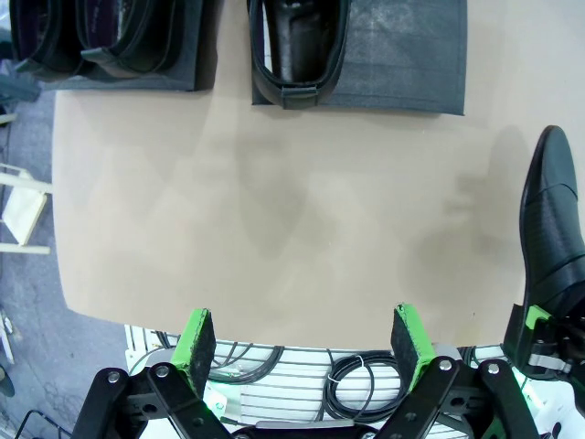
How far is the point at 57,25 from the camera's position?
202 mm

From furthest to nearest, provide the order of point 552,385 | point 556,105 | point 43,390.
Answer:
point 43,390 > point 552,385 > point 556,105

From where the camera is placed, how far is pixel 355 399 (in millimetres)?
577

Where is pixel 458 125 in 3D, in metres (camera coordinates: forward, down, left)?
(0.348, -0.115, -0.199)

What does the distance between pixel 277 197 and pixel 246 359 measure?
35.0 cm

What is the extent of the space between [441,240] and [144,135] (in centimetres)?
38.2

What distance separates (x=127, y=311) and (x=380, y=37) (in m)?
0.453

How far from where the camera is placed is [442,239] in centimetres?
37.3

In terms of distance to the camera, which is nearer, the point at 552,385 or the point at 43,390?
the point at 552,385

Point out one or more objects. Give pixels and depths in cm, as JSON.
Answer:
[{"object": "held shoe", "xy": [553, 230], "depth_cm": 24.6}]

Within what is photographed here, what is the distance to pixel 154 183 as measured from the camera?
37.7 cm

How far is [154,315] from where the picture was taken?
0.408 meters

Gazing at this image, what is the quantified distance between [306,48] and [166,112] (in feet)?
0.645

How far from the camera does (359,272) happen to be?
0.385 metres

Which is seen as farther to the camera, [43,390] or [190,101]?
[43,390]

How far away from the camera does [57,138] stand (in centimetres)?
37.1

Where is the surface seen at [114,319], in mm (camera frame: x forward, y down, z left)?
(414, 140, 254)

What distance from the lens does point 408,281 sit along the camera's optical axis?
384 mm
